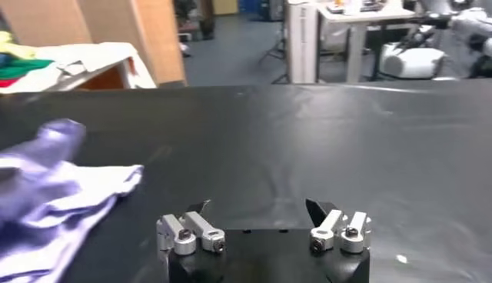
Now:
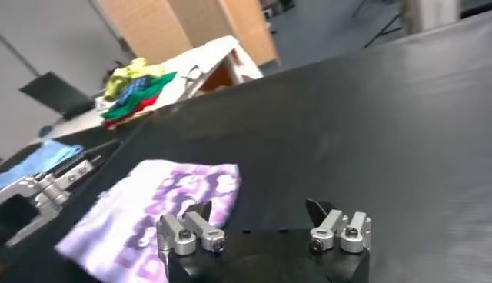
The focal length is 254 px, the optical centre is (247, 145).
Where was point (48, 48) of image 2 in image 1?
out of view
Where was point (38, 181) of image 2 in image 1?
out of view
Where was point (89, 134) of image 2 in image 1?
out of view
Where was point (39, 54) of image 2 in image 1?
out of view
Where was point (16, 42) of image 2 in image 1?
out of view
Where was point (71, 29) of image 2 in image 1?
out of view
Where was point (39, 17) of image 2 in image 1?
out of view
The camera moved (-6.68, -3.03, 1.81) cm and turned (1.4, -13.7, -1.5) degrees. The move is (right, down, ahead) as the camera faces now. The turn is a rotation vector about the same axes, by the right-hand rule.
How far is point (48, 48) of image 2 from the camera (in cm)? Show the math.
Same point in image 1: out of view, so can't triangulate
Depth by eye ≈ 308.4 cm
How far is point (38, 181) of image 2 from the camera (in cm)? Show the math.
Same point in image 1: out of view, so can't triangulate
Depth by eye ≈ 28.5 cm
